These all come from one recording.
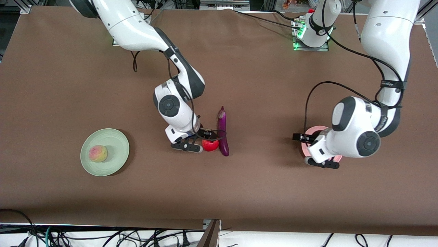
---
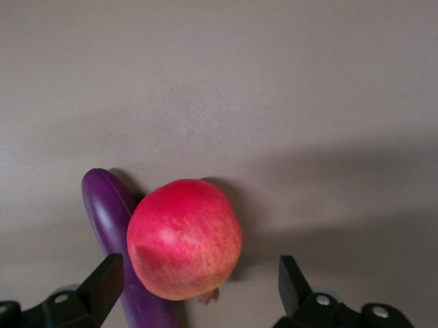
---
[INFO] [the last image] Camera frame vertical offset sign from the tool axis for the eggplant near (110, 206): up
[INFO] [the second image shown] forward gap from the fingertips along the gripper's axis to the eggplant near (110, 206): 4.0 cm
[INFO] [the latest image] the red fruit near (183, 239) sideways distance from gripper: left 1.0 cm
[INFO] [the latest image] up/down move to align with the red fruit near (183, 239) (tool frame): up 1.9 cm
